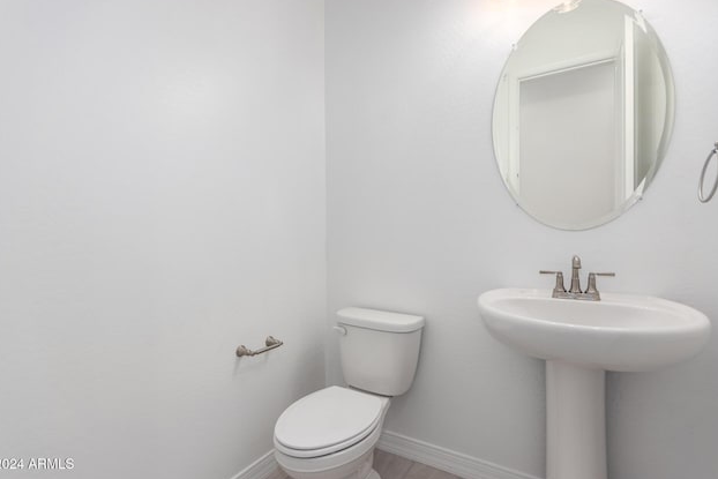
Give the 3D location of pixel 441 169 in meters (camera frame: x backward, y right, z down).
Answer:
(-1.63, 0.37, -0.32)

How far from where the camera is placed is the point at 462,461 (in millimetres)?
1592

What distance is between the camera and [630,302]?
1.19 m

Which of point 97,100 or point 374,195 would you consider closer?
point 97,100

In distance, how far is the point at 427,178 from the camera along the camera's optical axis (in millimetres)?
1661

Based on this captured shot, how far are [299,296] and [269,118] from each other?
86 centimetres

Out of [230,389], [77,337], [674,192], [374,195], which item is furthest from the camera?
[374,195]

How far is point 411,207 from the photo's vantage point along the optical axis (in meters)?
1.71

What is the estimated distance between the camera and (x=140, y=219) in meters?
1.17

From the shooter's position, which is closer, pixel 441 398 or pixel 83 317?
pixel 83 317

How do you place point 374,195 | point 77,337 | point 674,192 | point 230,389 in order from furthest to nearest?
point 374,195 > point 230,389 > point 674,192 > point 77,337

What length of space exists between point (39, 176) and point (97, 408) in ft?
2.24

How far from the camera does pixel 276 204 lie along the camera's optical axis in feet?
5.53

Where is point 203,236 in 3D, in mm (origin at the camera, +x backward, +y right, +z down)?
(-1367, -588, -13)

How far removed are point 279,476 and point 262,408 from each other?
0.32 m

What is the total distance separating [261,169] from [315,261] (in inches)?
22.7

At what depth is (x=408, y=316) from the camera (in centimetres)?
167

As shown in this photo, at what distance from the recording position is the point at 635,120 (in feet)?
4.22

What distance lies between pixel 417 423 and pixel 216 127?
159cm

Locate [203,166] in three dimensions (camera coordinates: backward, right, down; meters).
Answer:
(-1.36, -0.59, -0.27)

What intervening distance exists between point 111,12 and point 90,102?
288 mm

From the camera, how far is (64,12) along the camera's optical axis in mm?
992

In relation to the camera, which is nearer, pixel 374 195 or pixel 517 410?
pixel 517 410
